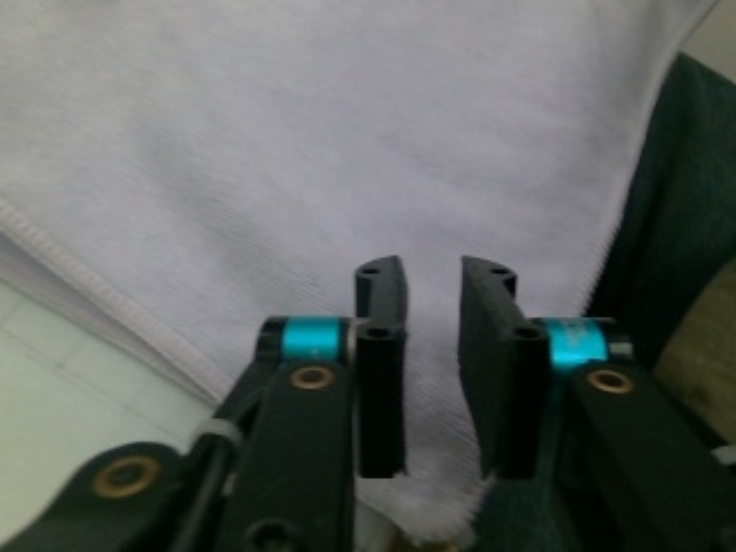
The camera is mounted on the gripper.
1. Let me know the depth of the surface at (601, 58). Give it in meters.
The surface at (601, 58) sits about 0.205 meters away.
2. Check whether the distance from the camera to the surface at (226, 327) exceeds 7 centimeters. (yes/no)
Yes
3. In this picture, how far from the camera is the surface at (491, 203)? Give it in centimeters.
That's 17.7 centimeters.
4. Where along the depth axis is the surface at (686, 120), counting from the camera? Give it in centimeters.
It's roughly 28.1 centimeters from the lens.
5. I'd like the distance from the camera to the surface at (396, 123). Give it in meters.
Roughly 0.187 meters from the viewpoint.
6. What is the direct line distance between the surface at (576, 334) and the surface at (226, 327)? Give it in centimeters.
approx 9.3 centimeters
